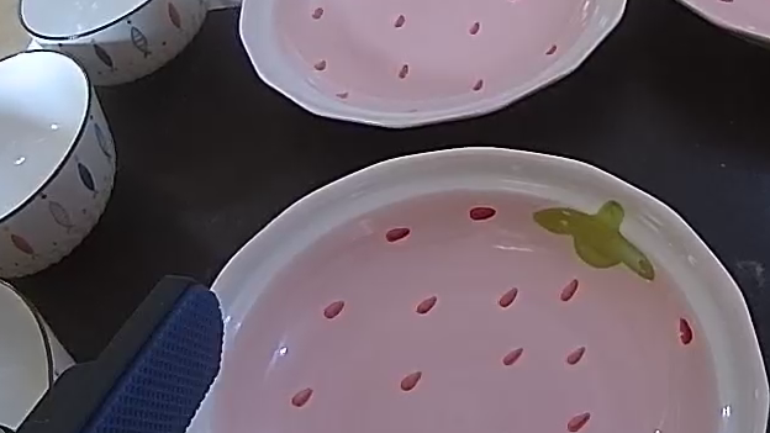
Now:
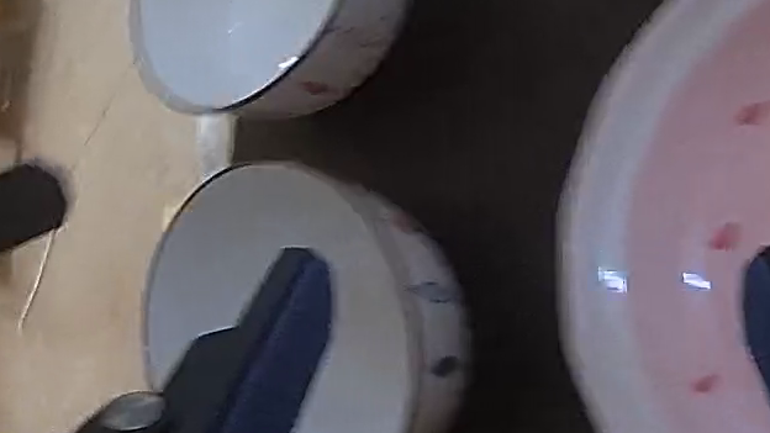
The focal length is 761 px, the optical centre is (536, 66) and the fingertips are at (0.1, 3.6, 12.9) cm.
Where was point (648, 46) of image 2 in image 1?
[260, 247]
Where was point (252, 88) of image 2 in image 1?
out of view
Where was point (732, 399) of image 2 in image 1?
out of view
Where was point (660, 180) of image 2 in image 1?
[254, 342]
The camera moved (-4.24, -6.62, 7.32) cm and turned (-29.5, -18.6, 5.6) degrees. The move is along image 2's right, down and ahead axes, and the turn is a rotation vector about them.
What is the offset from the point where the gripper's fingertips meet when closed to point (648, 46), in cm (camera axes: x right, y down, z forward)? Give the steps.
Match in image 1: (260, 247)
Lens distortion: too large to triangulate
Depth ≈ 20.7 cm
Right of the camera = (x - centre x) * depth / focal length = (648 - 536) * 20.7 / 761 = 3.0 cm
Down from the camera = (y - centre y) * depth / focal length = (46 - 66) * 20.7 / 761 = -0.5 cm
Offset = (right, down, depth) - fingertips = (3.0, -0.5, 20.7) - (0.1, 3.6, 12.9) = (2.9, -4.1, 7.8) cm
Between the fingers? no
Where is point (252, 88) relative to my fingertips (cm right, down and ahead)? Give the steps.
Match in image 1: out of view, so can't triangulate
Depth ≈ 26.8 cm
Right of the camera ≈ -10.5 cm
Down from the camera ≈ 0.8 cm
Offset = (right, down, depth) - fingertips = (-10.5, 0.8, 26.8) - (0.1, 3.6, 12.9) = (-10.6, -2.8, 13.9) cm
Between the fingers? no
